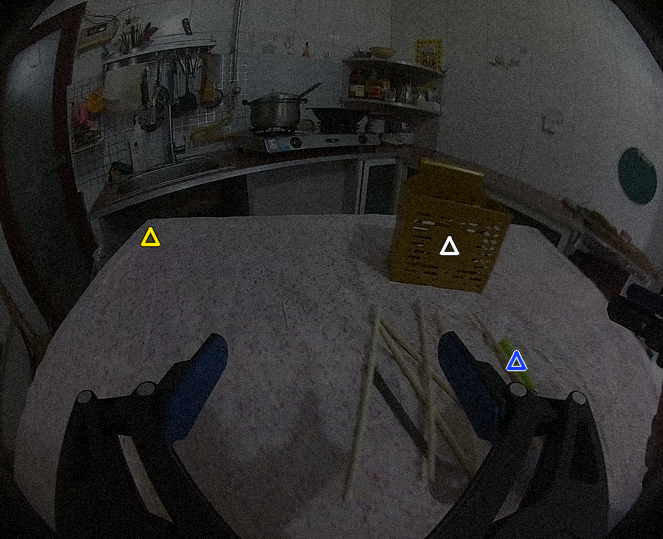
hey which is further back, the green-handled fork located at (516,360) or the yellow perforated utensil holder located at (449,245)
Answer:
yellow perforated utensil holder
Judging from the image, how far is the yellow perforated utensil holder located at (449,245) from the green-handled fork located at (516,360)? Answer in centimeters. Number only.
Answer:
18
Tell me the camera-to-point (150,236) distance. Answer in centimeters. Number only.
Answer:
46
